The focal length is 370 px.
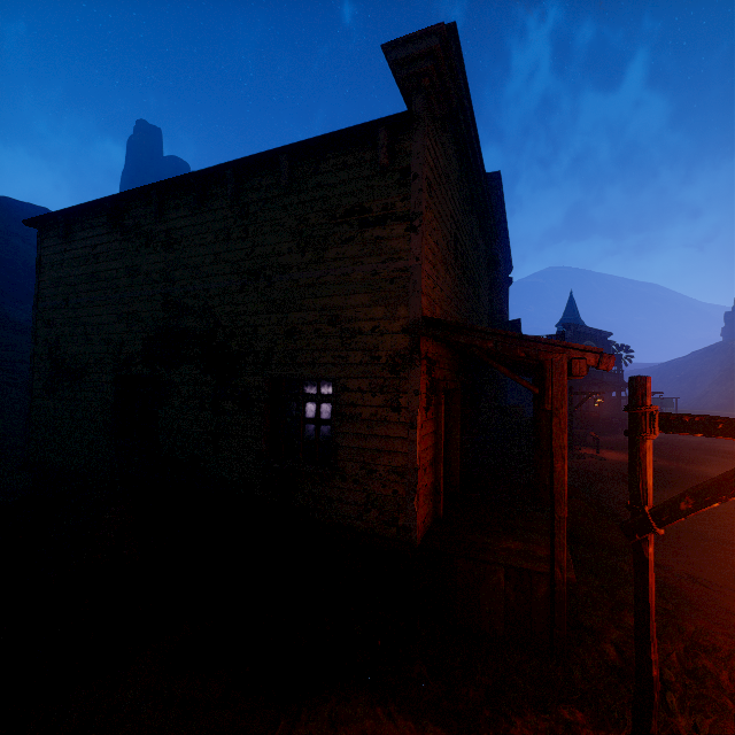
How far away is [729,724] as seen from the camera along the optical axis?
3.62 metres

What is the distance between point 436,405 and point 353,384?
159 centimetres

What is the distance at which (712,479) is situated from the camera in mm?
2795

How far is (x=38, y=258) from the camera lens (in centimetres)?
932

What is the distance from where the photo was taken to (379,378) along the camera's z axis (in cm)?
550

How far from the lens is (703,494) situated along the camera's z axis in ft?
9.13

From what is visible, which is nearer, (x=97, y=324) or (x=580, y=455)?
(x=97, y=324)

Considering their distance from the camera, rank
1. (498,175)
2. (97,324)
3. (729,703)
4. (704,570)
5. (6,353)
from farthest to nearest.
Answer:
(6,353) > (498,175) > (97,324) > (704,570) > (729,703)

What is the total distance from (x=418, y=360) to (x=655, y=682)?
3862mm

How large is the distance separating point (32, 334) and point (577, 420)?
29.0 m

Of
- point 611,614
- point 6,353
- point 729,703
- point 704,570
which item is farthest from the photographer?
point 6,353

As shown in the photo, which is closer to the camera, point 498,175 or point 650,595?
point 650,595

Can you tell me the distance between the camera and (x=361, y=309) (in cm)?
567

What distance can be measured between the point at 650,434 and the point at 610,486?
11351mm

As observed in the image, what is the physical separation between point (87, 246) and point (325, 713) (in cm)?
1001

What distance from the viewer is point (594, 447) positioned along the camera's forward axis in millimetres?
19656

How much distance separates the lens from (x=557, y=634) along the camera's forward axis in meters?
4.28

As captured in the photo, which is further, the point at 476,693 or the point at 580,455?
the point at 580,455

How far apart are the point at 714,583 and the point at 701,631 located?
2876 millimetres

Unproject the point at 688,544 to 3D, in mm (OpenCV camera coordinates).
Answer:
(6820, 3770, 7809)

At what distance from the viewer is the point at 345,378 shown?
573 centimetres

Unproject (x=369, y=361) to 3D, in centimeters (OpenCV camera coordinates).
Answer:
(3, -10, 556)

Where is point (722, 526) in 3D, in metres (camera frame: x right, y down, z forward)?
(8.66, 3.88, 8.95)
